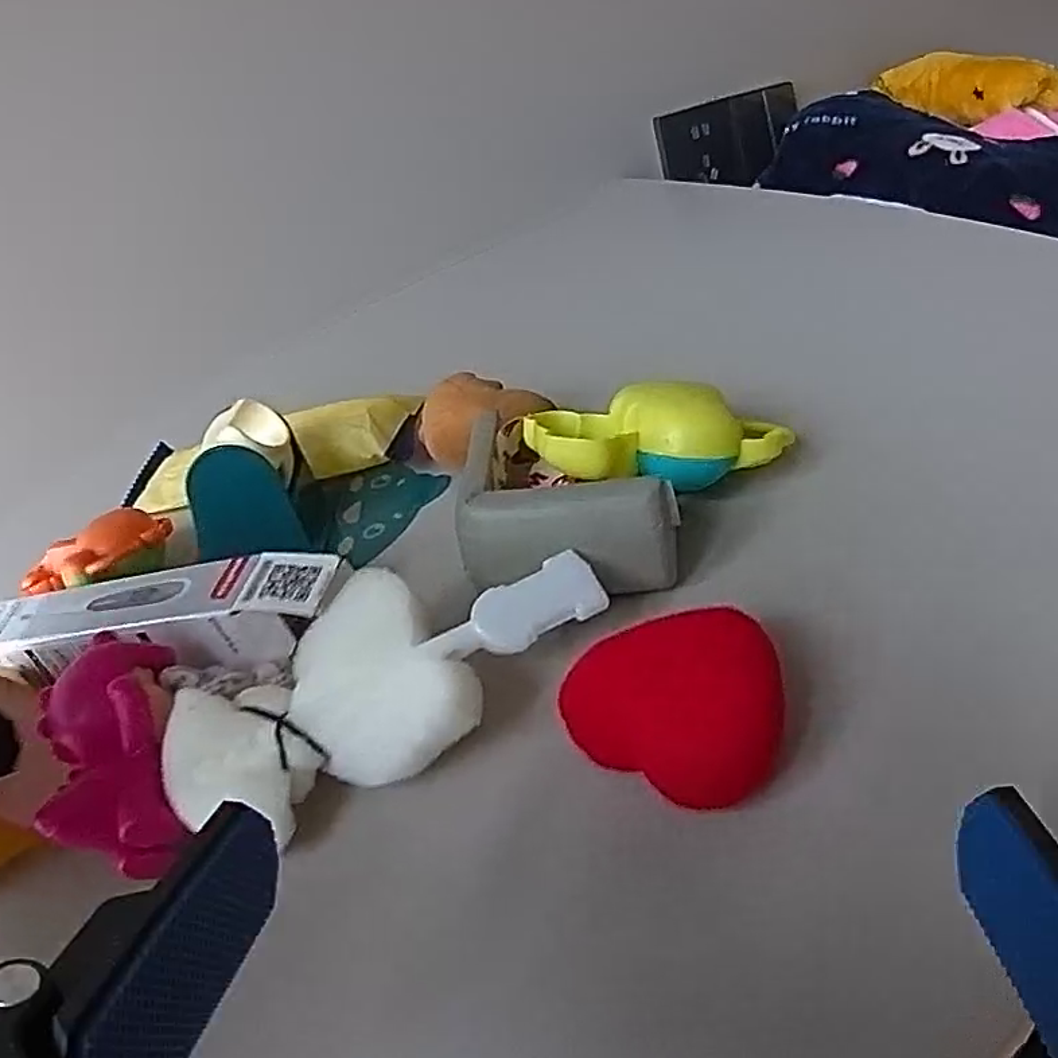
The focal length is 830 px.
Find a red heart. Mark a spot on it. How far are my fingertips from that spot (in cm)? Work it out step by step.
Where the fingertips would meet: pixel (622, 800), depth ~ 12.9 cm
Red heart: pixel (673, 700), depth ~ 16.2 cm
Forward = object depth - fingertip depth = 16.2 - 12.9 = 3.3 cm
Right of the fingertips ~ 1.0 cm
Down from the fingertips ~ -1.1 cm
Distance = sqrt(forward**2 + right**2 + down**2) = sqrt(3.3**2 + 1.0**2 + (-1.1)**2) = 3.6 cm
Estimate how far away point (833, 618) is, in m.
0.198
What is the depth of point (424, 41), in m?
0.439
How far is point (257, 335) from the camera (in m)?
0.457
